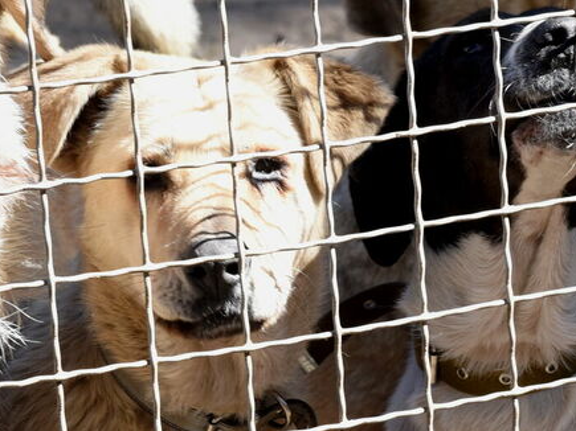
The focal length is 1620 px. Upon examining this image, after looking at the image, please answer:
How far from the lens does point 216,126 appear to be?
9.28 ft

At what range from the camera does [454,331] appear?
112 inches

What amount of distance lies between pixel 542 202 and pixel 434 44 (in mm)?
656

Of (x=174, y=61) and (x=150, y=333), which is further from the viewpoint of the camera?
(x=174, y=61)

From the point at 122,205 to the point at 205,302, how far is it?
1.12 feet

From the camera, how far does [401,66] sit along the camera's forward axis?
3.79 metres

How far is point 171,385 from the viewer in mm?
2952

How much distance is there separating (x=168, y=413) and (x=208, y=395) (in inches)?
3.4

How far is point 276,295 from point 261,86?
1.48 ft

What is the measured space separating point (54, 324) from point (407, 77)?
2.55 ft

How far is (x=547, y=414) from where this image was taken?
9.36ft

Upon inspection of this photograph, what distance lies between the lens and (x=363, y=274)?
3.63 m

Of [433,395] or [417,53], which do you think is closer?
[433,395]

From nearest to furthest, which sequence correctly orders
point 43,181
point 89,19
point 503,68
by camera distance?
point 43,181, point 503,68, point 89,19

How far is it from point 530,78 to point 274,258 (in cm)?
59

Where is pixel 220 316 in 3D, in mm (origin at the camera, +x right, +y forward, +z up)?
(-109, 2595, -163)

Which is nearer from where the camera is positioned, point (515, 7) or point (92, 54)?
point (92, 54)

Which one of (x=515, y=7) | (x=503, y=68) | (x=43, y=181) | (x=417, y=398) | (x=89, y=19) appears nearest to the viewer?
(x=43, y=181)

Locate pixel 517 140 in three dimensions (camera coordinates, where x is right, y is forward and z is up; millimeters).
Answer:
(360, 2543, 118)

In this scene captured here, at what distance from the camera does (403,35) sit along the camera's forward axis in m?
2.12

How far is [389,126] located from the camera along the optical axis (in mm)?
2867

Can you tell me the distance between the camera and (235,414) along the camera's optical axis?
2.98m

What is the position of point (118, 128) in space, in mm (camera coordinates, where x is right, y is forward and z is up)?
(-306, 2911, 156)
